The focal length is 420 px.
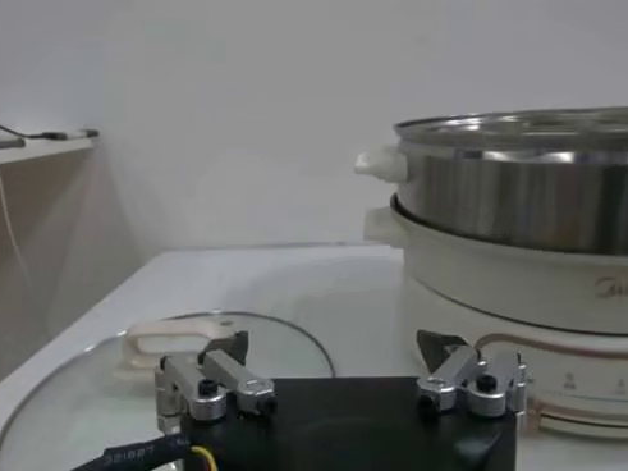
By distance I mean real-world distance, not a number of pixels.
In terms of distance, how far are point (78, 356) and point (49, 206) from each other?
440 mm

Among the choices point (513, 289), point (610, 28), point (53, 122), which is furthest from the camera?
point (53, 122)

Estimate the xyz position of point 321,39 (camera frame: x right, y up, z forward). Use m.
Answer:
(0.012, 0.301, 0.644)

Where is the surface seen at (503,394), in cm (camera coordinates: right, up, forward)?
(7.0, -5.9, 15.4)

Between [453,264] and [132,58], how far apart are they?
622 millimetres

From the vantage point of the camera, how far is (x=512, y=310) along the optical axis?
0.296m

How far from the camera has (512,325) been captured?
299mm

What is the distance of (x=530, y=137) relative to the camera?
25.5cm

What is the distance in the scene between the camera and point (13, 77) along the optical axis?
2.324ft

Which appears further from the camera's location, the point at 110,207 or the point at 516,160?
the point at 110,207

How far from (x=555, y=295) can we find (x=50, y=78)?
0.800 metres

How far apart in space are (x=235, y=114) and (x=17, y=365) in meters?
0.722

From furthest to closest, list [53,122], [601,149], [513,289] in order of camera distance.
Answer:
[53,122] > [513,289] > [601,149]

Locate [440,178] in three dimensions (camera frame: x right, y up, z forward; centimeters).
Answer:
(9.5, 4.3, 31.5)

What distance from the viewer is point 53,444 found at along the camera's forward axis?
32.9cm

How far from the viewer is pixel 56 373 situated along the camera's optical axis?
16.53 inches

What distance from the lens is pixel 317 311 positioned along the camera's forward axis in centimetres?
51.8

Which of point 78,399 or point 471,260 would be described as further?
point 78,399

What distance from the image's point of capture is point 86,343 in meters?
0.476

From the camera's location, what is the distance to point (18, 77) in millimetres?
707

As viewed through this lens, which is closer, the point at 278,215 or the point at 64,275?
the point at 278,215

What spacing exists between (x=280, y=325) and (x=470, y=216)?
26.5cm

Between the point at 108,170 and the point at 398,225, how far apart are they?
58.1cm
